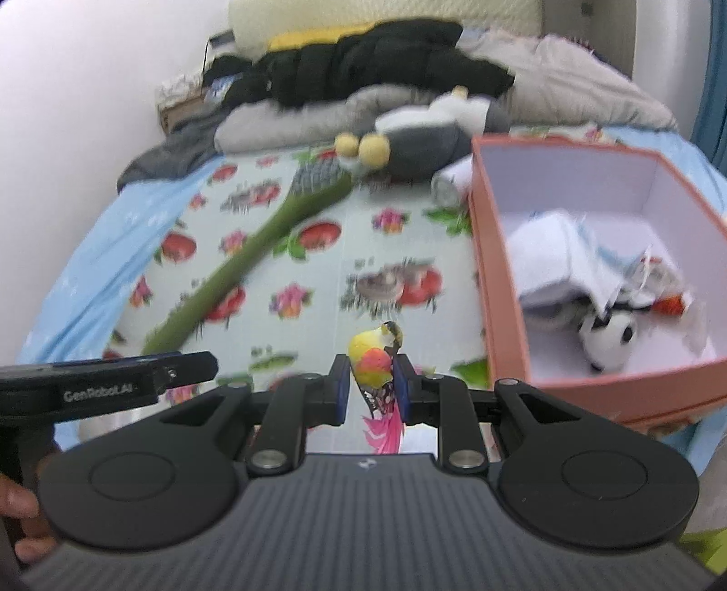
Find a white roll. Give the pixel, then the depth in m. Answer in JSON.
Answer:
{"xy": [448, 183], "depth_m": 0.456}

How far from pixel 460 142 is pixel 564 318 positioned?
1.102ft

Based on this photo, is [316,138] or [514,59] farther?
[514,59]

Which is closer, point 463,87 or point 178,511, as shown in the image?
point 178,511

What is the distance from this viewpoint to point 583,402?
0.173m

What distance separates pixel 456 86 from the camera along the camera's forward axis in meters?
0.588

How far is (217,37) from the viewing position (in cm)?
154.1

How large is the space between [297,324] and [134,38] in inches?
76.28

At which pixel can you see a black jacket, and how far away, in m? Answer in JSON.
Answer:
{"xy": [363, 59], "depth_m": 0.658}

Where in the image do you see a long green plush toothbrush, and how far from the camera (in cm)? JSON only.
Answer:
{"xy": [245, 259], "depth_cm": 45.0}

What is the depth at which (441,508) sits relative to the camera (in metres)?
0.044

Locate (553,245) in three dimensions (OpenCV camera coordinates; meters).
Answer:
(0.161, -0.031, 0.264)

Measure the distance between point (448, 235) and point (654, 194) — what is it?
1.128 ft

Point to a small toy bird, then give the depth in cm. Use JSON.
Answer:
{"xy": [370, 355], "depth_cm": 14.4}

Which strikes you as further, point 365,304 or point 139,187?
point 139,187

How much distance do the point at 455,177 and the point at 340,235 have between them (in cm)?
18.2

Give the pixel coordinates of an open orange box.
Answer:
(500, 296)

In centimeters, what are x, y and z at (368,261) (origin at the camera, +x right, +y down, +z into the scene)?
(-0.1, -2.5, 43.4)

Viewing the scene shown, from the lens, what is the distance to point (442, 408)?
78mm

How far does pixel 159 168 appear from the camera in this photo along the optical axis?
2.526 ft

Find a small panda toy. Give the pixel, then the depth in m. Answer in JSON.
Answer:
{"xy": [609, 339], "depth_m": 0.239}

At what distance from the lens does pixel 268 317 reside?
1.290ft

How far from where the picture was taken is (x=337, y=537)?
0.038 meters
